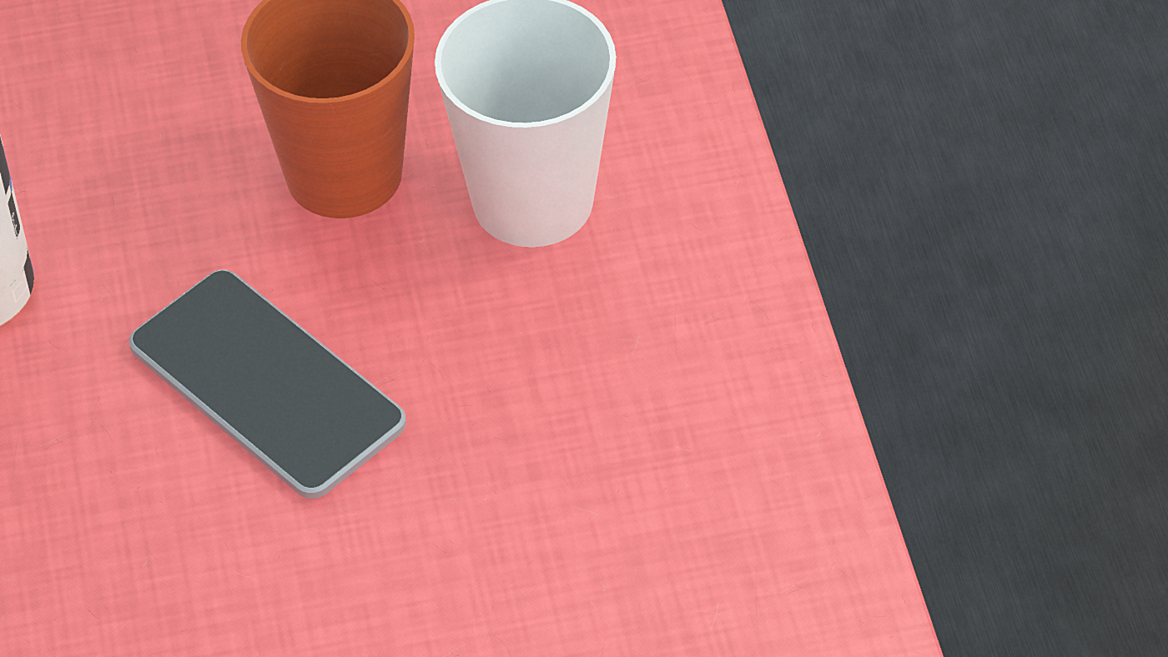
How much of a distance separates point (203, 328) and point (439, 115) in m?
0.190

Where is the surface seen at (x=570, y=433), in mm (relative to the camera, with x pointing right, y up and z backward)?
(-7, -53, -1653)

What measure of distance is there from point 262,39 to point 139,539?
270 millimetres

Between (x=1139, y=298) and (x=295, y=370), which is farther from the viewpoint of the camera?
(x=1139, y=298)

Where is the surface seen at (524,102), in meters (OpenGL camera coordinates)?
(-0.031, 0.118, -1.736)

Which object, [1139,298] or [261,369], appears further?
[1139,298]

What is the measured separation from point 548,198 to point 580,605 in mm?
224

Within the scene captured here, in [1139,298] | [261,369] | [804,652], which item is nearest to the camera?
[804,652]

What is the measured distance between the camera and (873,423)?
110.82 inches

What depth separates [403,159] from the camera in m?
1.752

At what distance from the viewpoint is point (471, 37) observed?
66.57 inches

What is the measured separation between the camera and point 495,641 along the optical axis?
5.180 ft

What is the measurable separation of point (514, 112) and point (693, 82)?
0.372ft

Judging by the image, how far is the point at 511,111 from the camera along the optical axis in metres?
1.739

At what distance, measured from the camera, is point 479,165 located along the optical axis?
1678 millimetres

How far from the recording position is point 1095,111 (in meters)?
3.026

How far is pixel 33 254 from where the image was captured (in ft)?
5.684
